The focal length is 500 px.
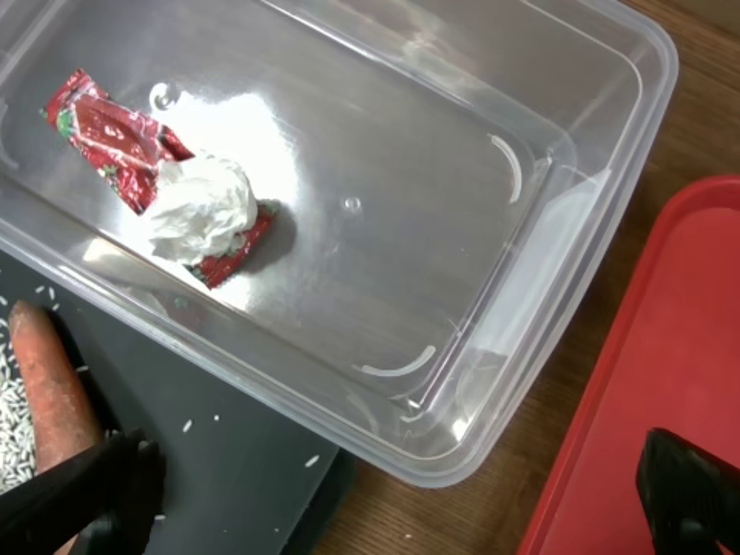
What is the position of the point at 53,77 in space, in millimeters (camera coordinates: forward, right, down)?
(291, -178, -113)

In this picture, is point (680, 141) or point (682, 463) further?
point (680, 141)

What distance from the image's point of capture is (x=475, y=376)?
7.73 inches

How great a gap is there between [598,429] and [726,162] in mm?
172

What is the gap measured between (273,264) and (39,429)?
5.14 inches

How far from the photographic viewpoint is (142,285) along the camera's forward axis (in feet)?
0.852

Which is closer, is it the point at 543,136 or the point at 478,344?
the point at 478,344

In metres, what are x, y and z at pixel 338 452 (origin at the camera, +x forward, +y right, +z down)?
(0.254, -0.016, 0.089)

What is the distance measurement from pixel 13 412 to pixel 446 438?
22.7 centimetres

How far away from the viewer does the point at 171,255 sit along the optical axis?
23.5 centimetres

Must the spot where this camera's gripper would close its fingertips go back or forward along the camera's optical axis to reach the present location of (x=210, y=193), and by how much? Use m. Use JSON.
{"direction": "forward", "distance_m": 0.132}

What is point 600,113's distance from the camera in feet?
0.703

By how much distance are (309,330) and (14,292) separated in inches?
6.17

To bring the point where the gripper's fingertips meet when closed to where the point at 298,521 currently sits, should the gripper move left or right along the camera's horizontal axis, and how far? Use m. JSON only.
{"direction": "left", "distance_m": 0.040}

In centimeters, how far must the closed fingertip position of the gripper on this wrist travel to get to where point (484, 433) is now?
7.2

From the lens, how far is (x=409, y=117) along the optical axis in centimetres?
27.9

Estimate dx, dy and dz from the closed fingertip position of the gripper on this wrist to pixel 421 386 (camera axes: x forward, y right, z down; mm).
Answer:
(161, 22, 22)

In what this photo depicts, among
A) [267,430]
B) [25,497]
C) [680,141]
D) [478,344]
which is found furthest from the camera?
[680,141]

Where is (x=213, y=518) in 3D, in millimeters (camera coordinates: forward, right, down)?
(252, -78, 120)

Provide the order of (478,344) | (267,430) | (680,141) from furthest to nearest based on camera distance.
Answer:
(680,141) > (267,430) > (478,344)

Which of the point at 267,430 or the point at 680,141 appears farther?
the point at 680,141

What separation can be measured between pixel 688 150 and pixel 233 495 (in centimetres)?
31.4

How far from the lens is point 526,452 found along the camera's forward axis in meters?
0.256

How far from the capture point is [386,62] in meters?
0.284

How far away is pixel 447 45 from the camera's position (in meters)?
0.257

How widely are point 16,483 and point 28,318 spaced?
82mm

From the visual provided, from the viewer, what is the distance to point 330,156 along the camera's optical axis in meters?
0.278
